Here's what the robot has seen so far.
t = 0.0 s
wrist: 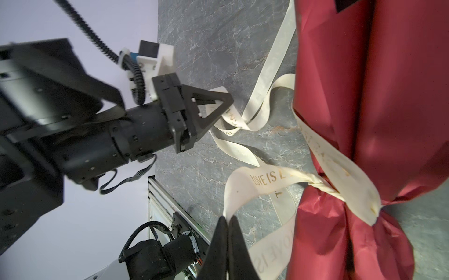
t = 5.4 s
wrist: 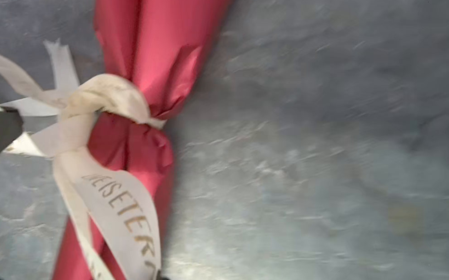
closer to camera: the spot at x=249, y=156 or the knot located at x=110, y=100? the knot located at x=110, y=100
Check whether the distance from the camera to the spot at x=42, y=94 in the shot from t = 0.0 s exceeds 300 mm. no
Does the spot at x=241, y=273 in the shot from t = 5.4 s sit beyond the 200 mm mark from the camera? yes
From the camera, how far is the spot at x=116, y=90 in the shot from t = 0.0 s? about 145 mm
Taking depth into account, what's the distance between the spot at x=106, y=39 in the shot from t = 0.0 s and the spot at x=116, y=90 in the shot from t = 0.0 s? about 452 mm
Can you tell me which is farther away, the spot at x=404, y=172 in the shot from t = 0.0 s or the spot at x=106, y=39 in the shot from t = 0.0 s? the spot at x=106, y=39 in the shot from t = 0.0 s
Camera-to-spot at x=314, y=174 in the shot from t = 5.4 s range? about 280 mm
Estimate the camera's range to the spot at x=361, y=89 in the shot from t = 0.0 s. about 104 mm
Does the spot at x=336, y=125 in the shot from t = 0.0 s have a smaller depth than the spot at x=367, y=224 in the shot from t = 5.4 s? yes
